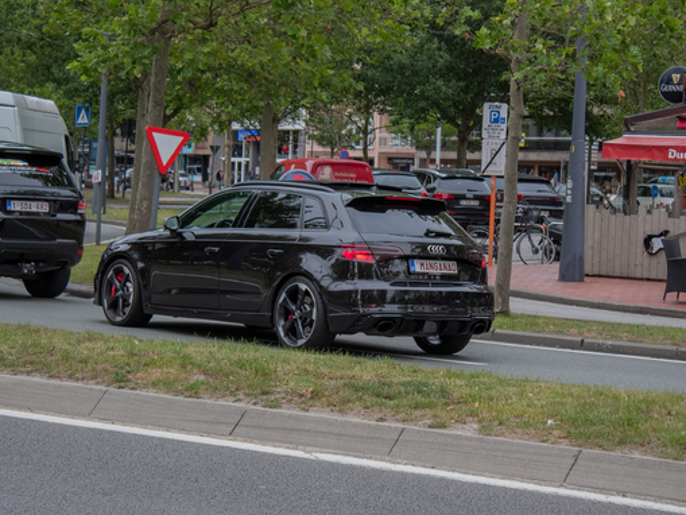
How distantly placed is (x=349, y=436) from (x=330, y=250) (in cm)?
337

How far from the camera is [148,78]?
29.2 meters

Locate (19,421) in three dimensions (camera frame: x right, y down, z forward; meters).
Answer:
(-2.00, 1.01, 6.46)

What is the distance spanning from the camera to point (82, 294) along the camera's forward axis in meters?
15.4

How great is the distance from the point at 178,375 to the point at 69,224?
7187 millimetres

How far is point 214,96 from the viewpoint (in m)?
23.6

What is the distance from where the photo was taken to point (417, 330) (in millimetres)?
9206

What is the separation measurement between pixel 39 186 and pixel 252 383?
768 cm

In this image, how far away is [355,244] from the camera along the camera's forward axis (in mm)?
9108

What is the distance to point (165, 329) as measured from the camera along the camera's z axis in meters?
11.3

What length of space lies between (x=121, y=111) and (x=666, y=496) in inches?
1597

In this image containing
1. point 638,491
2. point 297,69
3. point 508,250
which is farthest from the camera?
point 297,69

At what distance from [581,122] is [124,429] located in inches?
541

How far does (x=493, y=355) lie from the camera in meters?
10.7

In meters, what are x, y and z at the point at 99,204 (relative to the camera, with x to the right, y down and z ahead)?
(-5.36, -1.17, 23.02)

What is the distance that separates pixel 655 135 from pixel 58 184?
10928mm

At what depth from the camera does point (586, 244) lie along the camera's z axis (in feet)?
67.4

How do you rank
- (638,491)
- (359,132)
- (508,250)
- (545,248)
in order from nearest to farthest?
(638,491), (508,250), (545,248), (359,132)

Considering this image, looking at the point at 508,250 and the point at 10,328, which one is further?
the point at 508,250

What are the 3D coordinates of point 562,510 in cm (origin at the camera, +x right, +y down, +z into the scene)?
(103, 119, 497)

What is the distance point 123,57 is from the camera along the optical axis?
16.1m

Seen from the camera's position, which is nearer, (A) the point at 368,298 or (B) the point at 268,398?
(B) the point at 268,398

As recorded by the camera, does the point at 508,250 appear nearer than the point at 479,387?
No
